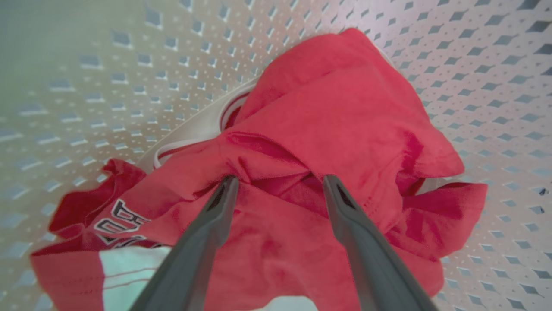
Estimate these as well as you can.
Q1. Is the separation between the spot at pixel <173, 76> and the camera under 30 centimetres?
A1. Yes.

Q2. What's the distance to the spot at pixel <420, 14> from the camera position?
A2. 12.6 centimetres.

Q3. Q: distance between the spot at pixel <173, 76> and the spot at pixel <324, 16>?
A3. 10.5 centimetres.

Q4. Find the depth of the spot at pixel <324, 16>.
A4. 13.7 centimetres.

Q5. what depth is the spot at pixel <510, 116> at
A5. 12.1 centimetres.

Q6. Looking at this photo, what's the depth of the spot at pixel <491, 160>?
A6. 14.2 centimetres.

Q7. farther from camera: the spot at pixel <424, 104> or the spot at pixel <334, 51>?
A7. The spot at pixel <424, 104>.

